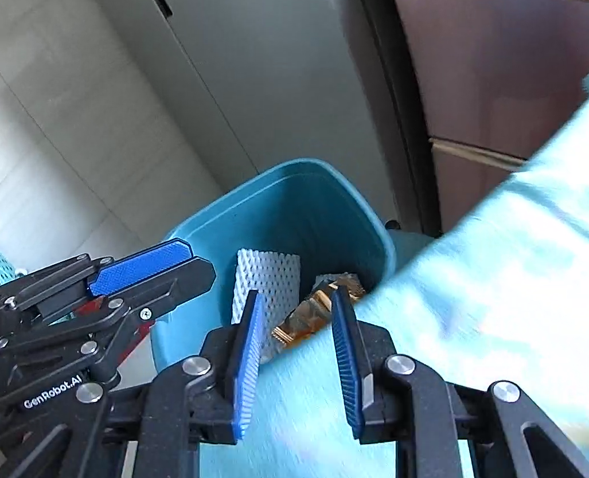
Operator: what is distance of the teal-clothed desk seen at (579, 276) to the camera
Robot: 11.8 cm.
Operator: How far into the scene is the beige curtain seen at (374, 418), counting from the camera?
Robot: Beige curtain not found.
